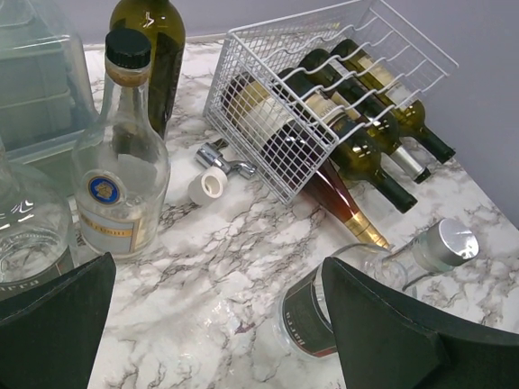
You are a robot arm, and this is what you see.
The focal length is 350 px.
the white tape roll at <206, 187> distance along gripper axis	246 mm
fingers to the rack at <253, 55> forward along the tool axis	350 mm
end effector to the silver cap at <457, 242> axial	61 mm
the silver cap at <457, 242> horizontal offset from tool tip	160 mm to the right
